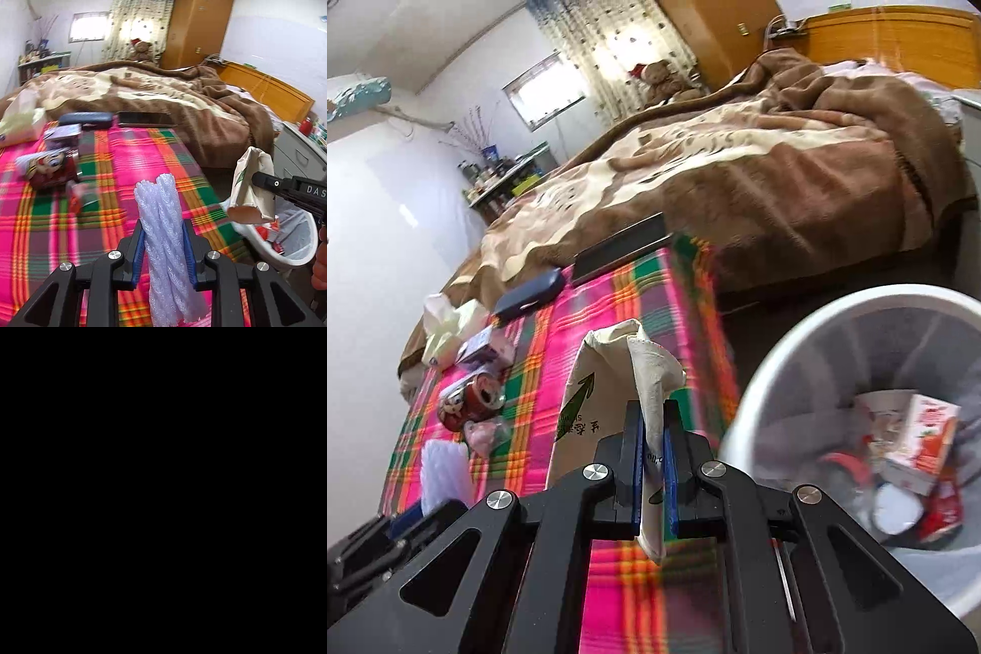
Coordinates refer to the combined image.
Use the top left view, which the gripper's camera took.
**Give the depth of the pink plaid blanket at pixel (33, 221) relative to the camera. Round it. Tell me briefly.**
Its depth is about 0.17 m.

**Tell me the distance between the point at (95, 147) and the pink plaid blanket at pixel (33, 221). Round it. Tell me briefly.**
Straight line: 0.19 m.

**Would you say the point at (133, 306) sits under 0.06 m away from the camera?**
no

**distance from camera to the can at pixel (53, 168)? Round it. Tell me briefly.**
Roughly 0.20 m from the viewpoint.

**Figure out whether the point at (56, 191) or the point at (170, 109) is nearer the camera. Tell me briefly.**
The point at (56, 191).

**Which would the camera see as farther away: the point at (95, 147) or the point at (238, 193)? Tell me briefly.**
The point at (95, 147) is farther.

